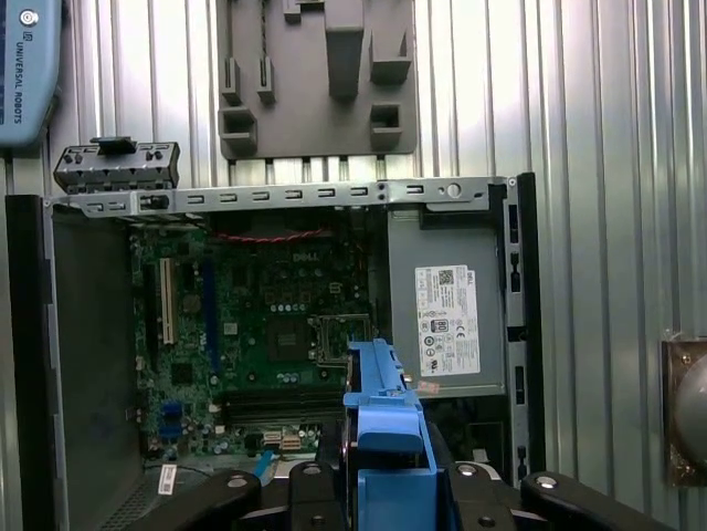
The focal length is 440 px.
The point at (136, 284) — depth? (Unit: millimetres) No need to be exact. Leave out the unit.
447
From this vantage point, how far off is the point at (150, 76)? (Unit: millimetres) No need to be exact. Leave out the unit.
466
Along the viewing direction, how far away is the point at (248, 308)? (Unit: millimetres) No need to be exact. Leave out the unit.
448
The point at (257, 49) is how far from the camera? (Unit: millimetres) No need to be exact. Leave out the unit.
456
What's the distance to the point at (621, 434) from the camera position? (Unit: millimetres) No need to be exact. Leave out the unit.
476
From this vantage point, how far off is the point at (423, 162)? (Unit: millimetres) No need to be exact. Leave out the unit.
471
